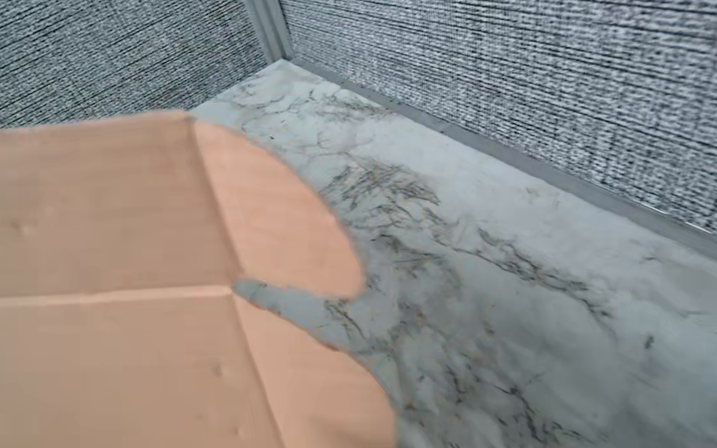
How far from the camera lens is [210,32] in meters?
0.68

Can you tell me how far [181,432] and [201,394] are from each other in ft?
0.07

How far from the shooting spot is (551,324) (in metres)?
0.24

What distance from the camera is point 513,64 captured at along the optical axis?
14.30 inches

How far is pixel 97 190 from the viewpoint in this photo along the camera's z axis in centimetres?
8.5

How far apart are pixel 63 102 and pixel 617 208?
0.68m

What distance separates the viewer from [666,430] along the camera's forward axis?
19.2cm

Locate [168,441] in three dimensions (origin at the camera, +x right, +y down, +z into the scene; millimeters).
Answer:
(-59, 63, 131)

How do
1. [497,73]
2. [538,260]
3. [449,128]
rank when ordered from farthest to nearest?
[449,128]
[497,73]
[538,260]

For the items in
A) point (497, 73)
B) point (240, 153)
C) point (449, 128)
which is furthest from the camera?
point (449, 128)

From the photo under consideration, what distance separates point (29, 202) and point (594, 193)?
1.089 feet

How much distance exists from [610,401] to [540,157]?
0.712 feet

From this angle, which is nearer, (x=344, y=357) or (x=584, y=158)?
(x=344, y=357)

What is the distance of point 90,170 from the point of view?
8.2cm

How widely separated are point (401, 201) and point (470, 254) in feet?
0.27

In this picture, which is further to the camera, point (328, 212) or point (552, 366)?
point (552, 366)

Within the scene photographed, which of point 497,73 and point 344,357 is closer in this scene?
point 344,357

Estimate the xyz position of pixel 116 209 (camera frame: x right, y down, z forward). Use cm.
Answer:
(-4.9, -0.2, 8.7)

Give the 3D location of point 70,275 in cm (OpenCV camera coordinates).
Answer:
(-6.6, 1.1, 9.8)

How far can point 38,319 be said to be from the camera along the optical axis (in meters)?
0.11

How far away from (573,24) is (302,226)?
0.981 feet

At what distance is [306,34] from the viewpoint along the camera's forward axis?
2.150 ft

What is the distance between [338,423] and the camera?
11.5 centimetres
